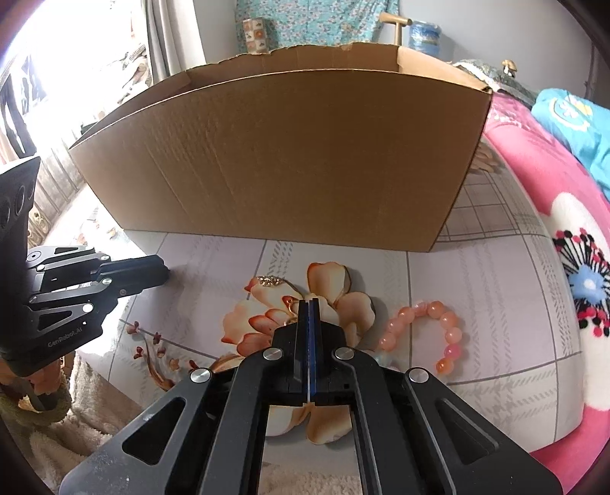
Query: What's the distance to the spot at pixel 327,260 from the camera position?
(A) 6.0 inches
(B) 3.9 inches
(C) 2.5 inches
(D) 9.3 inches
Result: A
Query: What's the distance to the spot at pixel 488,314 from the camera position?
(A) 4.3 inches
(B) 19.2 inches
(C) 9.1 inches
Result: A
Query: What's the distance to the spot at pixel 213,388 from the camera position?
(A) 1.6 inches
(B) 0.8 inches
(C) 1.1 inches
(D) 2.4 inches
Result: D
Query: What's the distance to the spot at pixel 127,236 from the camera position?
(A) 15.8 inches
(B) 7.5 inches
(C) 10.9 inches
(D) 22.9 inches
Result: B
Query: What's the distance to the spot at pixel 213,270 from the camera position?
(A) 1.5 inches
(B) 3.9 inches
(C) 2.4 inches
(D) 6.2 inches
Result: D
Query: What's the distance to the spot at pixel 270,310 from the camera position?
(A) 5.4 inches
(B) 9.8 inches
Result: A
